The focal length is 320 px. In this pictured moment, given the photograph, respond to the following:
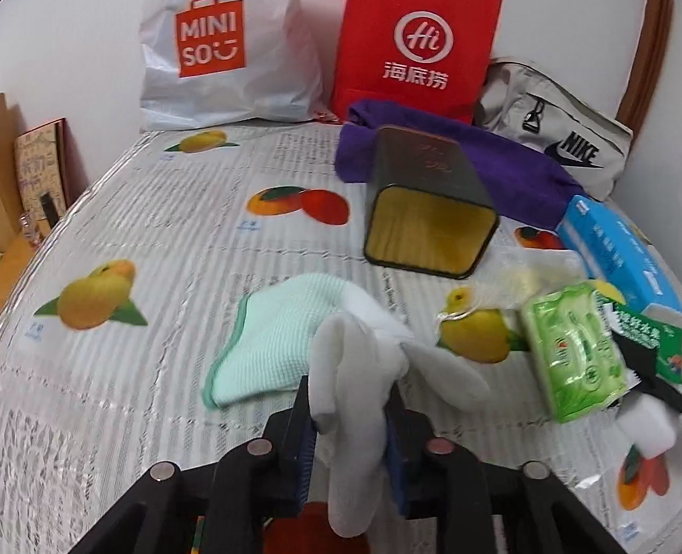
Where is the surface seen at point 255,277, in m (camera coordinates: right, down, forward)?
(-0.053, 0.000, 0.193)

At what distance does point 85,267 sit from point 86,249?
0.96 inches

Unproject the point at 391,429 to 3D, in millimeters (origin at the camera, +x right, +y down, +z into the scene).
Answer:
(15, 45, 86)

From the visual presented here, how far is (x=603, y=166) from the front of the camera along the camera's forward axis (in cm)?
42.4

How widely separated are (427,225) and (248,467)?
0.551 feet

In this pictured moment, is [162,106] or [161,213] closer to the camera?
[161,213]

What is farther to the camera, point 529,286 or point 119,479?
point 529,286

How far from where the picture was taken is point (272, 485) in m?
0.065

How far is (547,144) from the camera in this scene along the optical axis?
425mm

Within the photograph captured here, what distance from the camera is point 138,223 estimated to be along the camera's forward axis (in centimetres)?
21.8

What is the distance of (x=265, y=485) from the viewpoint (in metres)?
0.065

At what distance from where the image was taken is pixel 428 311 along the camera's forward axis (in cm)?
19.4

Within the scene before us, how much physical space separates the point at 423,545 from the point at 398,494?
0.223ft

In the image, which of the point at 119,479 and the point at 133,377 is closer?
the point at 119,479

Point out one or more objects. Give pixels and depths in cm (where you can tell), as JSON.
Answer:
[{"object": "mint cuff", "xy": [278, 336], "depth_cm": 14.9}, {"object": "Miniso bag", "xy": [221, 37]}, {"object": "red paper bag", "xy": [413, 41], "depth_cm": 36.0}, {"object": "dark tin box", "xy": [430, 204], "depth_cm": 18.2}]

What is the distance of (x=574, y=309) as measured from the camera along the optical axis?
5.60 inches

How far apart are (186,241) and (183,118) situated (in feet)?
0.852

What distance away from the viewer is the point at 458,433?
13.6 centimetres
